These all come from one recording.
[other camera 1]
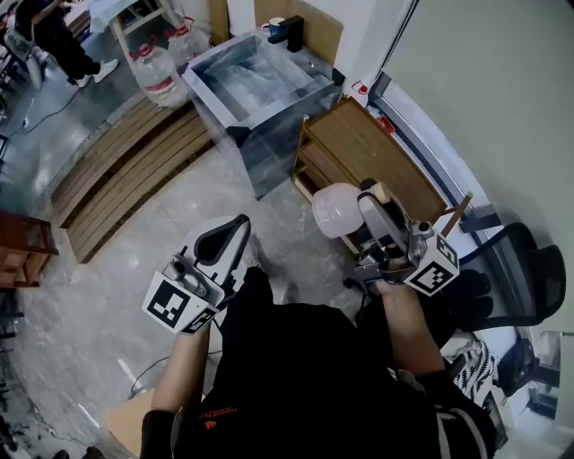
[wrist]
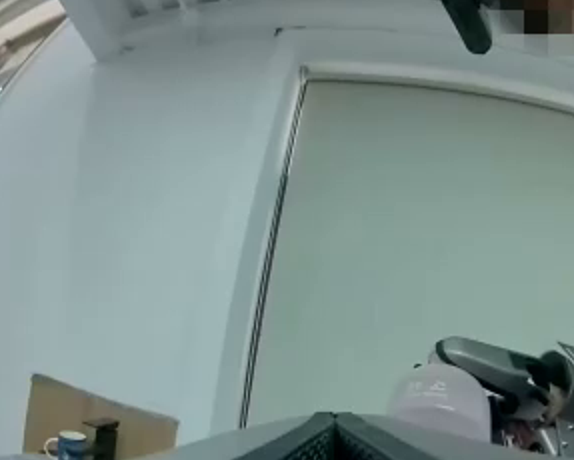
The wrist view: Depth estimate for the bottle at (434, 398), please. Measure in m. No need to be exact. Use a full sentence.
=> The camera depth at the bottle at (434, 398) is 0.17 metres.
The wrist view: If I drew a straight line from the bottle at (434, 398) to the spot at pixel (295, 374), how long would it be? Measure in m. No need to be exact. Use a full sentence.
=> Measured point to point, the bottle at (434, 398) and the spot at pixel (295, 374) are 0.84 metres apart.
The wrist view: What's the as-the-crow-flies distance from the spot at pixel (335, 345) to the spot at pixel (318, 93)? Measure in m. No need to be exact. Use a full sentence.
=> The real-world distance between the spot at pixel (335, 345) and the spot at pixel (318, 93) is approximately 1.23 metres.
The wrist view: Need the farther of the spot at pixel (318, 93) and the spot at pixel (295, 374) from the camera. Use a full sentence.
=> Out of the spot at pixel (318, 93) and the spot at pixel (295, 374), the one further from the camera is the spot at pixel (318, 93).
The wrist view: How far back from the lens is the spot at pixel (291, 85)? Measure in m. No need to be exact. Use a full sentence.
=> The spot at pixel (291, 85) lies at roughly 1.35 metres from the camera.
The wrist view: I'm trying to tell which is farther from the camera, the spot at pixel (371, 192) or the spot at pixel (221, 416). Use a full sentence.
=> For the spot at pixel (371, 192) versus the spot at pixel (221, 416), the deeper object is the spot at pixel (371, 192).
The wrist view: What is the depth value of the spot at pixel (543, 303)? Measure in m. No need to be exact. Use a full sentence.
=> The estimated depth of the spot at pixel (543, 303) from the camera is 0.89 metres.
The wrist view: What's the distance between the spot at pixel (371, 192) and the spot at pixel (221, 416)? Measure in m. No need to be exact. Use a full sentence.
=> The direct distance between the spot at pixel (371, 192) and the spot at pixel (221, 416) works out to 0.97 metres.
